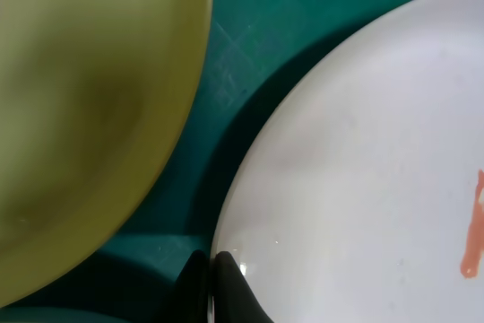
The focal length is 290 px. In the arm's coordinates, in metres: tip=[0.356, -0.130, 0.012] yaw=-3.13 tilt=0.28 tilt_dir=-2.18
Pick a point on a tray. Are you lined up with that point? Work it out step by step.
Tray: pixel (191, 202)
Going straight down, the gripper lands at: (201, 242)
Error right in the image ≈ -0.004 m
Error up in the image ≈ 0.017 m
Image right, in the arm's axes = (cos(yaw), sin(yaw)) = (cos(-3.13), sin(-3.13)) = (-1.000, -0.012)
Image up, in the arm's axes = (-sin(yaw), cos(yaw)) = (0.012, -1.000)
Move = error right × image right + error up × image up = -0.004 × (-1.000, -0.012) + 0.017 × (0.012, -1.000) = (0.004, -0.017) m
New position = tip + move = (0.356, -0.130) + (0.004, -0.017) = (0.360, -0.147) m
Length of the move = √(0.004² + (-0.017)²) = 0.017 m
Lined up (within 0.02 m)? 0.017 < 0.02, so yes
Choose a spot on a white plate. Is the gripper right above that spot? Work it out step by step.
White plate: pixel (371, 161)
Going straight down, the gripper lands at: (201, 242)
Error right in the image ≈ 0.065 m
Error up in the image ≈ 0.030 m
Image right, in the arm's axes = (cos(yaw), sin(yaw)) = (cos(-3.13), sin(-3.13)) = (-1.000, -0.012)
Image up, in the arm's axes = (-sin(yaw), cos(yaw)) = (0.012, -1.000)
Move = error right × image right + error up × image up = 0.065 × (-1.000, -0.012) + 0.030 × (0.012, -1.000) = (-0.065, -0.031) m
New position = tip + move = (0.356, -0.130) + (-0.065, -0.031) = (0.291, -0.161) m
Length of the move = √((-0.065)² + (-0.031)²) = 0.072 m
Lined up (within 0.02 m)? 0.072 ≥ 0.02, so no
